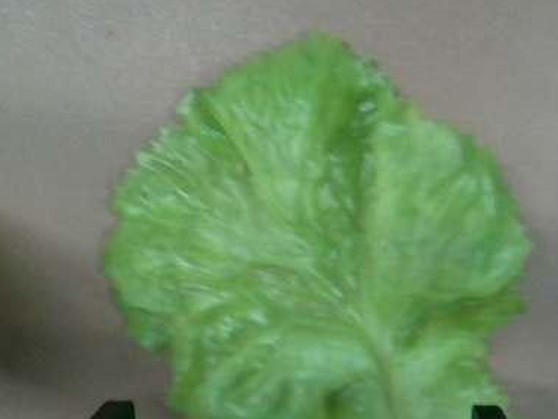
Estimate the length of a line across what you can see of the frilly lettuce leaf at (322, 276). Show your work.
Physical size: about 13.3 cm
Endpoints: (138, 155), (499, 392)
Size in the image = sqrt((499 - 138)^2 + (392 - 155)^2) = 432 px
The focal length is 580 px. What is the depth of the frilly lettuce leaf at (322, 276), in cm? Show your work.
Distance = focal length * physical size / size in the image = 580 * 13.3 / 432 = 17.9 cm
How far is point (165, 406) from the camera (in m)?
0.185
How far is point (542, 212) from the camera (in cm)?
17.8
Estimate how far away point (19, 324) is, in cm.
18.2
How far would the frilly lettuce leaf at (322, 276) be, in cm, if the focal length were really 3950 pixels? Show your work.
Distance = focal length * physical size / size in the image = 3950 * 13.3 / 432 = 121.6 cm
